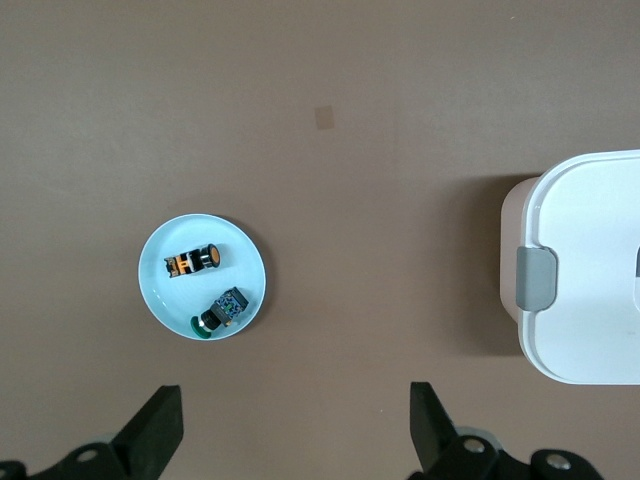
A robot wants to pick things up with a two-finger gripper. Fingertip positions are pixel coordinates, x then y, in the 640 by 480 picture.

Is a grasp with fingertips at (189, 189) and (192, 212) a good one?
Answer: No

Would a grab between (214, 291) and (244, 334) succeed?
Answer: Yes

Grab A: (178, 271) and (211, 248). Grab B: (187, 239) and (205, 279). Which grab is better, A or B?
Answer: B

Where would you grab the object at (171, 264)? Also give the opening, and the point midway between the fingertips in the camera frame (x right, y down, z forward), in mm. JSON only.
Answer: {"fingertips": [[190, 242], [203, 275]], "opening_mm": 50, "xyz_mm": [-179, 21, 551]}

